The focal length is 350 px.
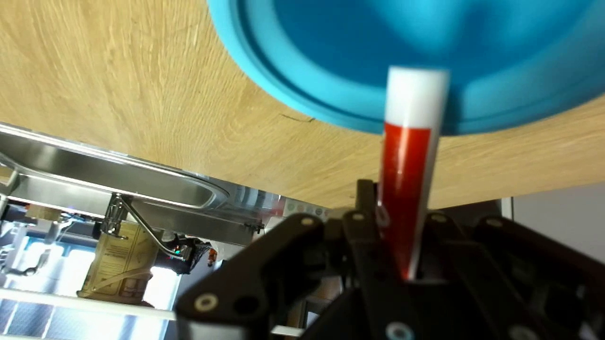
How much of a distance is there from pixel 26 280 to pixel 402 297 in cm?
411.4

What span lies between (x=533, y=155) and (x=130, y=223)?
954 mm

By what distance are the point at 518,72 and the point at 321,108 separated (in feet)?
0.192

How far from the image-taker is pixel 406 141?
0.370 feet

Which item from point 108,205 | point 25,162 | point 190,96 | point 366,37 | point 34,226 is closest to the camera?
point 366,37

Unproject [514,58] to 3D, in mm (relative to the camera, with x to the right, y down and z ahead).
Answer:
(58, -31, 96)

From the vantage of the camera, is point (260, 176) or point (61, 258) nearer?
point (260, 176)

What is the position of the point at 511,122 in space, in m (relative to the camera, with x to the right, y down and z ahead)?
(0.063, -0.015, 0.106)

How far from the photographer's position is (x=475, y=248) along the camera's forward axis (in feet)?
0.329

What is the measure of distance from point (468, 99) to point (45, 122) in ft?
1.551

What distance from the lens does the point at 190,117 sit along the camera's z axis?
0.330 meters

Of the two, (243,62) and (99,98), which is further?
(99,98)

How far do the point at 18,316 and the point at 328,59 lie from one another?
14.073 ft

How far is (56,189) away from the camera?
898 mm

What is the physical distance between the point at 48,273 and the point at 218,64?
3.956m

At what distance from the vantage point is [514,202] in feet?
2.573

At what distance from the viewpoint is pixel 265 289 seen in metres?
0.093

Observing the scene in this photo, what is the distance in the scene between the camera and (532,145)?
27.0cm

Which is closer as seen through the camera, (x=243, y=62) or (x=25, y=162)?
(x=243, y=62)

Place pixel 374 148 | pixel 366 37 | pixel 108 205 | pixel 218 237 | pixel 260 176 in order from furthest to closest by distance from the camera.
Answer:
pixel 218 237 → pixel 108 205 → pixel 260 176 → pixel 374 148 → pixel 366 37

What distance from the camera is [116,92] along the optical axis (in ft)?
1.001

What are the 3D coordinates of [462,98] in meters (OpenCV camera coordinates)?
(0.048, -0.022, 0.107)

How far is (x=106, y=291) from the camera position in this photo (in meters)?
0.933
